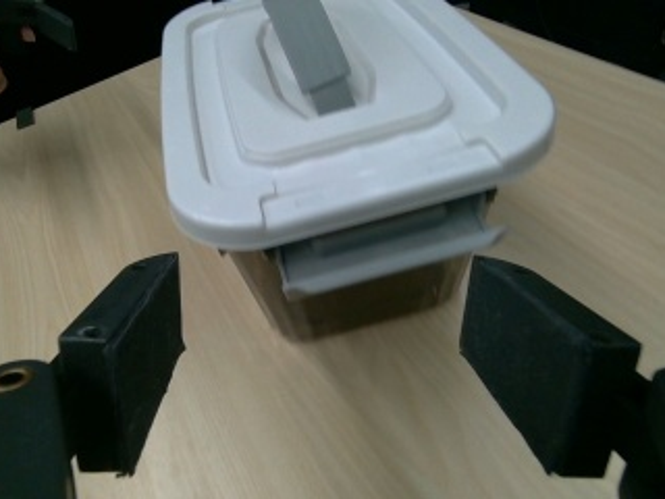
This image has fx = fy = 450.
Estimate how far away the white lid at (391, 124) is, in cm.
20.1
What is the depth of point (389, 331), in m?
0.28
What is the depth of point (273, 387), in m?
0.27
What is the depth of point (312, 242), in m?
0.19
